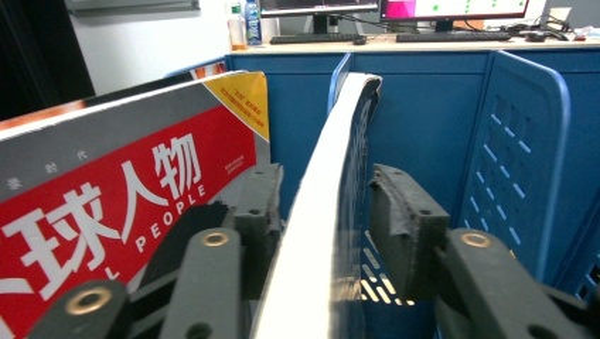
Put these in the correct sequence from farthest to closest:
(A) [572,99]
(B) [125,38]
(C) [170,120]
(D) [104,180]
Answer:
(B) [125,38]
(A) [572,99]
(C) [170,120]
(D) [104,180]

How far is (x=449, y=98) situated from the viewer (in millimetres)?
188

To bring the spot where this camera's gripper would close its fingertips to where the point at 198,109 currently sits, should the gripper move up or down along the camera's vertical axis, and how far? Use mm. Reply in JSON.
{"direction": "up", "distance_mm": 39}

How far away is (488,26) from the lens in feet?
4.670

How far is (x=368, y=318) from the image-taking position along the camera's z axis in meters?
0.289

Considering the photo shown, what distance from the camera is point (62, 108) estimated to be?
4.02 inches

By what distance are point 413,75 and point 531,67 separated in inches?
2.59

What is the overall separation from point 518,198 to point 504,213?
1.7 cm

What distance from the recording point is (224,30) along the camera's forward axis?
126.3cm

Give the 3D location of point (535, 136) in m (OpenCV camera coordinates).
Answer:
(0.096, -0.013, 0.123)

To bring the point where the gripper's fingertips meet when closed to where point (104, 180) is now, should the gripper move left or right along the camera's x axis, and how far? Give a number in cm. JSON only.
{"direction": "left", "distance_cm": 7.9}

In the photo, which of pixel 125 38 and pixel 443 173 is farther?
pixel 125 38

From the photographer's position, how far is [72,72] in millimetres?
1197

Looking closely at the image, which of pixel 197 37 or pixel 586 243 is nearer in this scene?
pixel 586 243

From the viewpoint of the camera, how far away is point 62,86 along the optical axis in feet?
4.016

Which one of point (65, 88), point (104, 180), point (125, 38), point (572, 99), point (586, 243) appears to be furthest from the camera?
point (125, 38)

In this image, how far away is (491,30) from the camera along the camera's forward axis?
1388mm

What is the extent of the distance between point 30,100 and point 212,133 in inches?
57.12

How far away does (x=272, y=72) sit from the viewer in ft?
0.673

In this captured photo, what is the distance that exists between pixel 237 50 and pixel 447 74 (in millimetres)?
1283

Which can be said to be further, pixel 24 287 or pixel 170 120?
pixel 170 120

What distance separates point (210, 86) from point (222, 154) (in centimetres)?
4.0

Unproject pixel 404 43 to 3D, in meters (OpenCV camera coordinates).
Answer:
(0.446, -0.536, 1.296)

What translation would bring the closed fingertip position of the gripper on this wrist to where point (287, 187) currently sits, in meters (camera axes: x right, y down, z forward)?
(-0.017, 0.007, 0.128)

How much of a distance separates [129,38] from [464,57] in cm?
153.9

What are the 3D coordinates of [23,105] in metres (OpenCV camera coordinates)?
(-1.087, -0.254, 1.205)

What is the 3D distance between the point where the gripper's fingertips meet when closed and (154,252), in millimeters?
80
